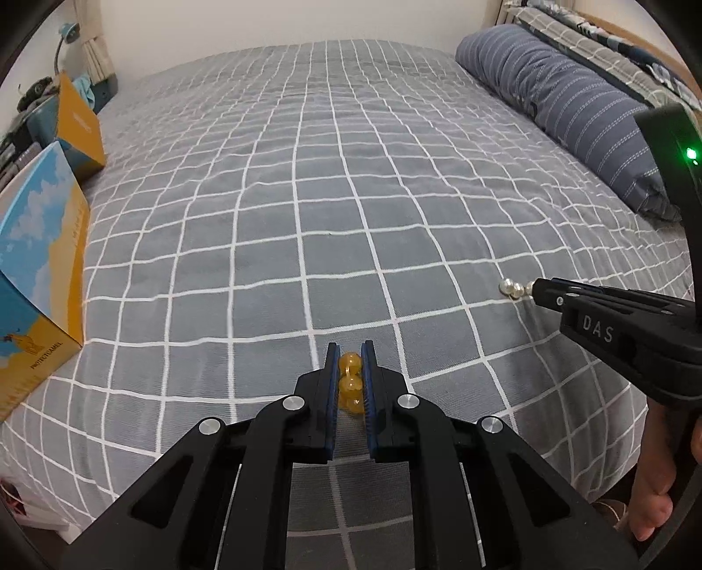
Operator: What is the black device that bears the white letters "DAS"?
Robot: It is a hand-held gripper.
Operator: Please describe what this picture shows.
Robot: Two black grippers hold small shiny beads, one amber-coloured group and one pearly group, above a grey bedspread with a white grid pattern, with boxes to the left and folded bedding to the right.
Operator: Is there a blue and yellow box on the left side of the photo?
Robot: Yes, there is.
Operator: Need the closer of the spot at pixel x=470, y=165 and the spot at pixel x=229, y=309 to the camera. Reply in plain English.
Robot: The closer one is the spot at pixel x=229, y=309.
Operator: What depth would a depth sensor at the camera report for the spot at pixel x=252, y=382? Reply in plain English.
Robot: About 132 millimetres from the camera.
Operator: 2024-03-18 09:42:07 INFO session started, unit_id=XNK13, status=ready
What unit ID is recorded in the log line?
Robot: XNK13
Operator: Depth of the grey checked bedspread at x=307, y=197 from the viewer? Reply in plain English.
Robot: That's 212 millimetres.
Operator: For this image, determine the depth of the pearls at x=511, y=287. Reply in plain English.
Robot: Roughly 172 millimetres.
